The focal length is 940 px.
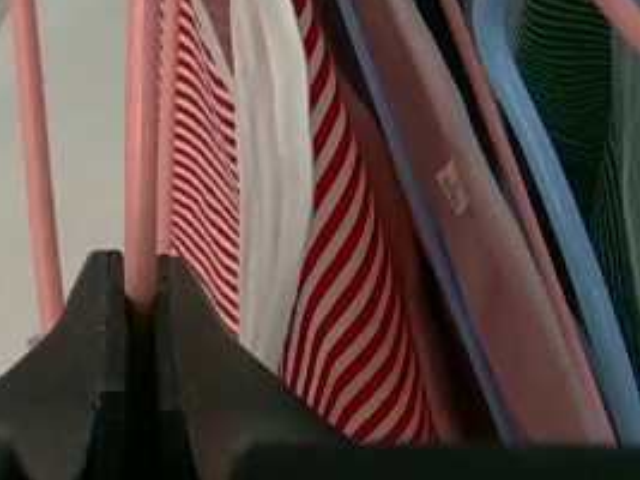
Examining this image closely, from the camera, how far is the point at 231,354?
101 mm

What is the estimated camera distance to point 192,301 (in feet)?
0.39

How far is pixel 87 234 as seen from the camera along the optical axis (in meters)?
0.57

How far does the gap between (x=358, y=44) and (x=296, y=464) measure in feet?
0.61

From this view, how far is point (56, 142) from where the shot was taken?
0.59m

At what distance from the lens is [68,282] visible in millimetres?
565

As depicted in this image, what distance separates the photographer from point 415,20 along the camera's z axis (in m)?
0.20

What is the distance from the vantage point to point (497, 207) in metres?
0.20

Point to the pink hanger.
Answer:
(140, 46)

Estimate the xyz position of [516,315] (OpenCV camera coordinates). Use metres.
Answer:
(0.038, 0.014, 0.197)

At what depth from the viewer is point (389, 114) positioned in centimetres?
21.5

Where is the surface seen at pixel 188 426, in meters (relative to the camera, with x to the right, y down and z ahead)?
(-0.011, 0.016, 0.081)
